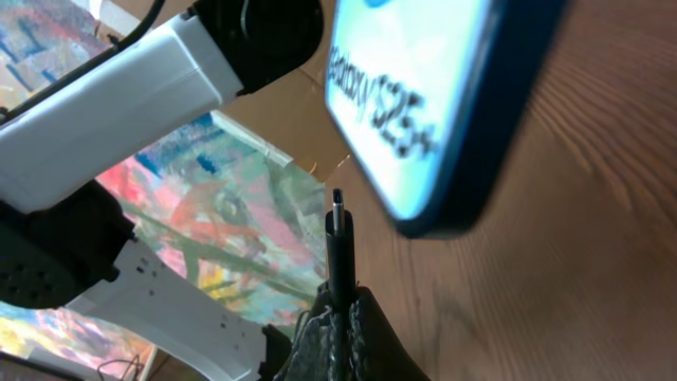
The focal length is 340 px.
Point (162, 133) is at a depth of 23.2 centimetres.
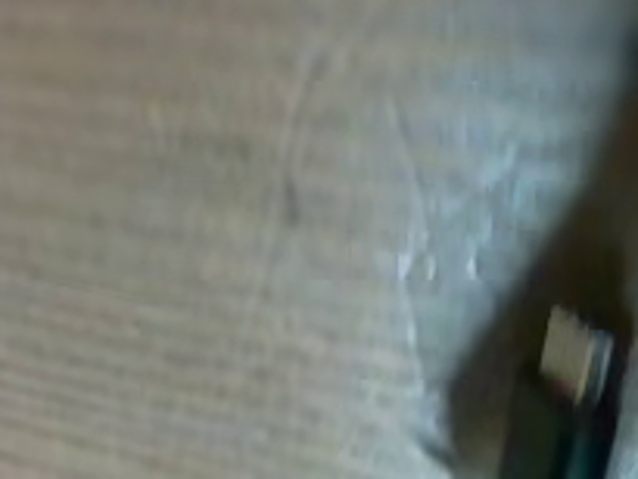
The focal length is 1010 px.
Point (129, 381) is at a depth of 12.6 centimetres.
